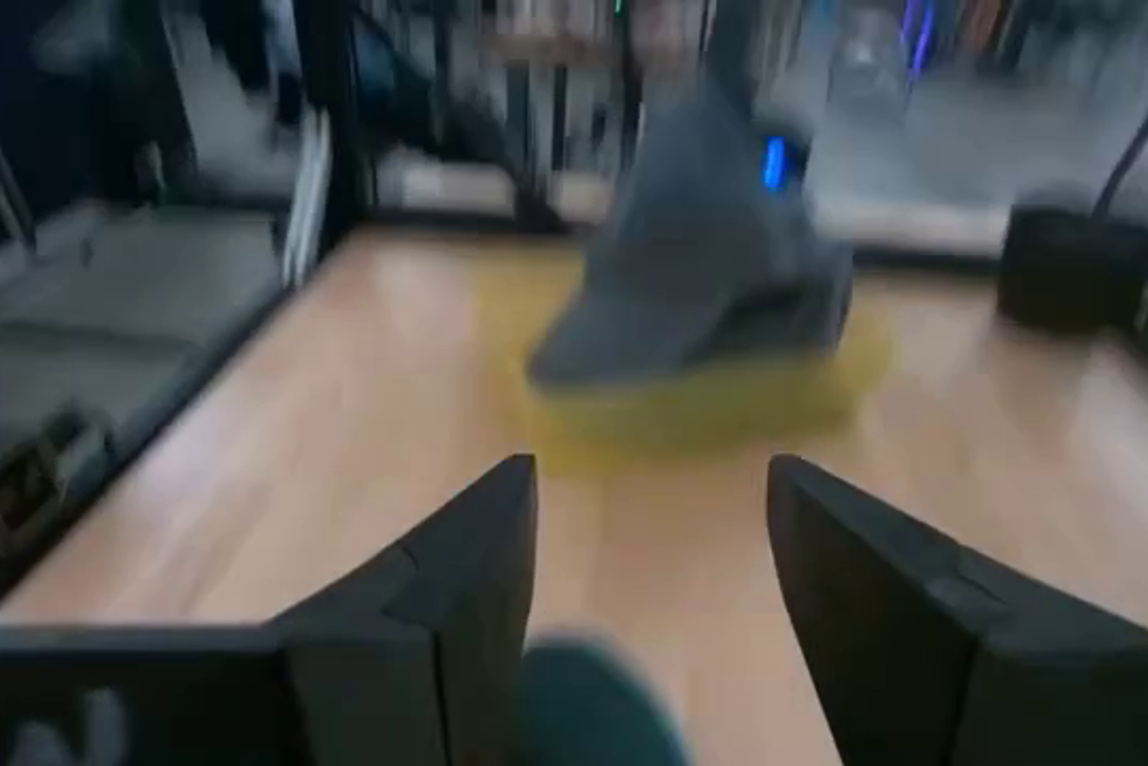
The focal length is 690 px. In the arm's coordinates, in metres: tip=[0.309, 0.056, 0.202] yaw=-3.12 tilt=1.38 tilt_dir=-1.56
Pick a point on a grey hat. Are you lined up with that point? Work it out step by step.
Grey hat: at (719, 256)
Going straight down, the gripper lands: below the picture
Gap right in the picture ≈ 0.078 m
Gap up in the picture ≈ 0.313 m
Picture right, in the arm's axes = (cos(yaw), sin(yaw)) = (cos(-3.12), sin(-3.12)) = (-1.000, -0.022)
Picture up, in the arm's axes = (-sin(yaw), cos(yaw)) = (0.022, -1.000)
Move = gap right × picture right + gap up × picture up = 0.078 × (-1.000, -0.022) + 0.313 × (0.022, -1.000) = (-0.071, -0.315) m
Goal = tip + move = (0.309, 0.056) + (-0.071, -0.315) = (0.238, -0.259) m
Distance to move = √((-0.071)² + (-0.315)²) = 0.323 m
Lined up (within 0.02 m)? 0.323 ≥ 0.02, so no
